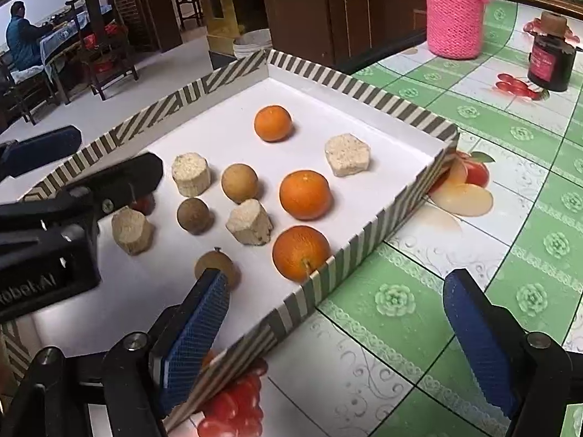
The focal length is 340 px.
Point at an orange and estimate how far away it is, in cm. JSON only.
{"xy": [305, 194], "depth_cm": 20.4}
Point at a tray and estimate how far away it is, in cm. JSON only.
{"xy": [205, 118], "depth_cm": 30.5}
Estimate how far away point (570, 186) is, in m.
0.221
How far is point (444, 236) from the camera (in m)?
0.204
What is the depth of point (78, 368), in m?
0.060
